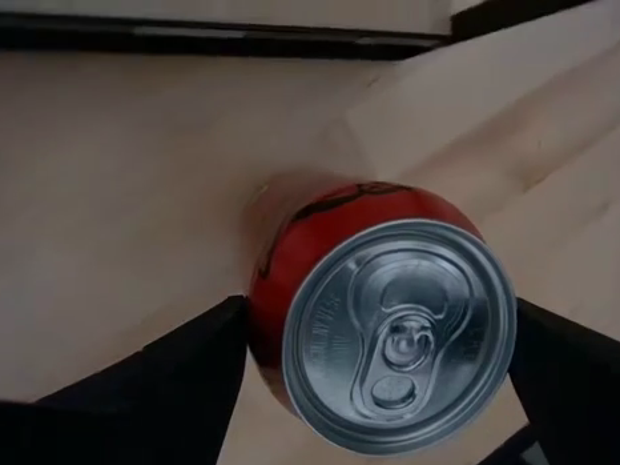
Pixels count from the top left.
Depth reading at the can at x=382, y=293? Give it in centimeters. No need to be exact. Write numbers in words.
nine centimetres
